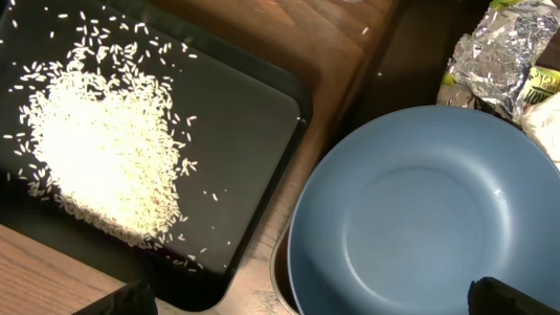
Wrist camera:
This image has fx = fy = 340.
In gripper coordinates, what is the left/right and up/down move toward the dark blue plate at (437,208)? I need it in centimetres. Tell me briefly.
Shift 10.3 centimeters to the right and 7.2 centimeters down.
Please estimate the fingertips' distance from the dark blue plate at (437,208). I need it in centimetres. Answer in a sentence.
The fingertips are 20.9 centimeters from the dark blue plate at (437,208).
